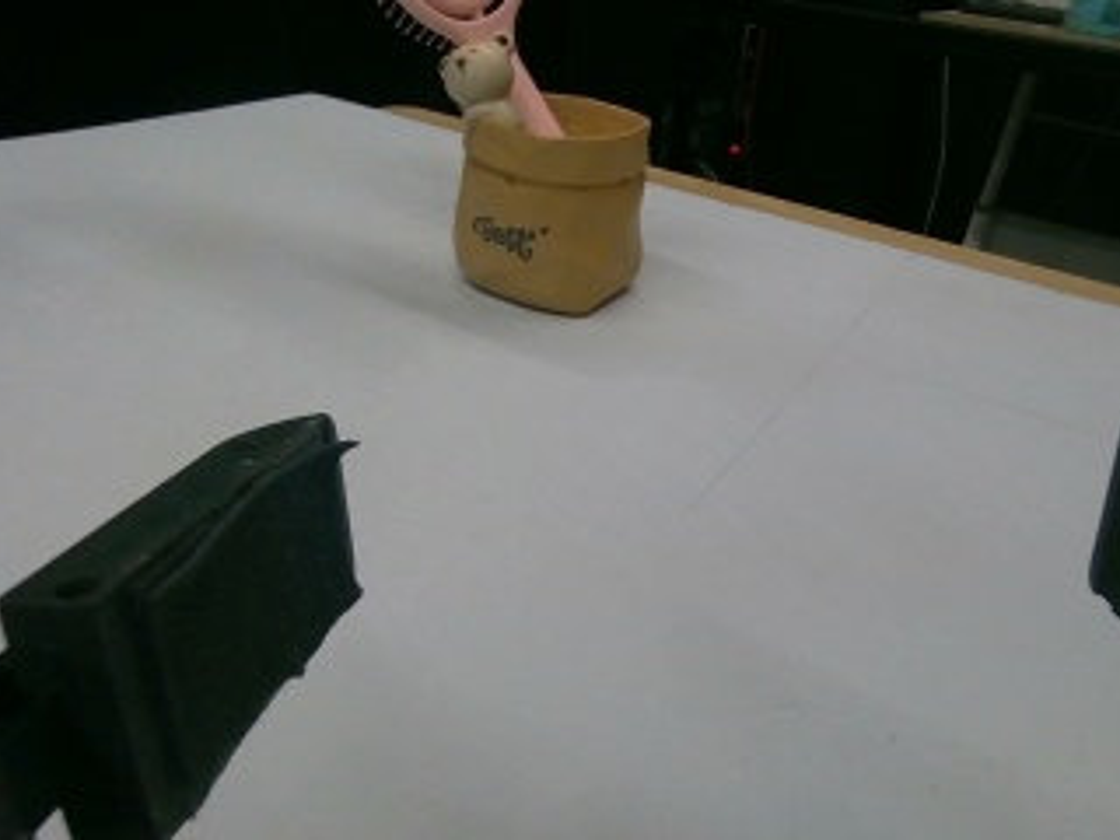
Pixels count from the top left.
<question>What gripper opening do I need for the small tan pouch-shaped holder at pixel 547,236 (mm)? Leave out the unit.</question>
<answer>75</answer>
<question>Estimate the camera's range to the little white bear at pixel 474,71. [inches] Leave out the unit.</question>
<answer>11.5</answer>
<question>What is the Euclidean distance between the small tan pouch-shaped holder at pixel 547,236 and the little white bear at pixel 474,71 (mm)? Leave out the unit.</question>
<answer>67</answer>
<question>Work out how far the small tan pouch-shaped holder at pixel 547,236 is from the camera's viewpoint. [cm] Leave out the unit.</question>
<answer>31.0</answer>
